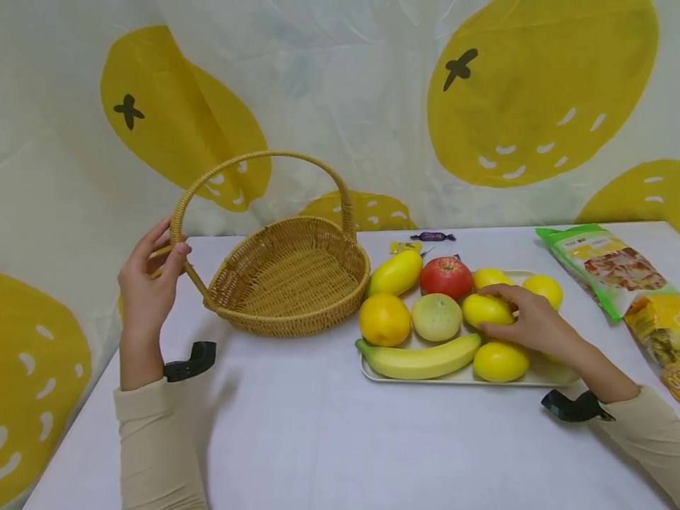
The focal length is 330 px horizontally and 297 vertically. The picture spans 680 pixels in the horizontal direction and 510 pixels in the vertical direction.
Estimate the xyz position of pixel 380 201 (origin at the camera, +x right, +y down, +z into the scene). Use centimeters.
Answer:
(7.9, -11.6, 64.1)

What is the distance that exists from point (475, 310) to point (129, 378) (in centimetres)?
43.0

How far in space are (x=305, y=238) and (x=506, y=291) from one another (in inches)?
15.16

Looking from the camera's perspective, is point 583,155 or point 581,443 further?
point 583,155

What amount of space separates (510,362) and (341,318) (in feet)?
0.821

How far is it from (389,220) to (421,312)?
0.274 metres

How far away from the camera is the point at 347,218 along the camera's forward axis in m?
0.540

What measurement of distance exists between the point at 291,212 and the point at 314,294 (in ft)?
0.652

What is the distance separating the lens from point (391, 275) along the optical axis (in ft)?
1.728

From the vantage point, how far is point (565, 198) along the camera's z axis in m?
0.613

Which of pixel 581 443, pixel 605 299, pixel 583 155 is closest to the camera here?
pixel 581 443

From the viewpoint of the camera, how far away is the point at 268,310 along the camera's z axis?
22.69 inches

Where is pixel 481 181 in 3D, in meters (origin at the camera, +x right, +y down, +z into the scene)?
(0.262, -0.151, 0.597)

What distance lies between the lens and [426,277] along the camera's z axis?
1.701ft

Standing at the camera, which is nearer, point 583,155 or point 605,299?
point 605,299

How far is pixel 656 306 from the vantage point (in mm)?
408

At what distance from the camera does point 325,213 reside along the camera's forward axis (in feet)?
2.197

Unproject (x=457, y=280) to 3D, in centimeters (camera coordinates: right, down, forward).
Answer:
(18.0, 4.4, 49.5)

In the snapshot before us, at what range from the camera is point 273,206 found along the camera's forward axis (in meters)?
0.673

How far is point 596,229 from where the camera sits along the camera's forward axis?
1.896 feet

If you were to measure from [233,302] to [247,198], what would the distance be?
0.223m

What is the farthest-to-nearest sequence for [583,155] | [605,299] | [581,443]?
[583,155] > [605,299] > [581,443]
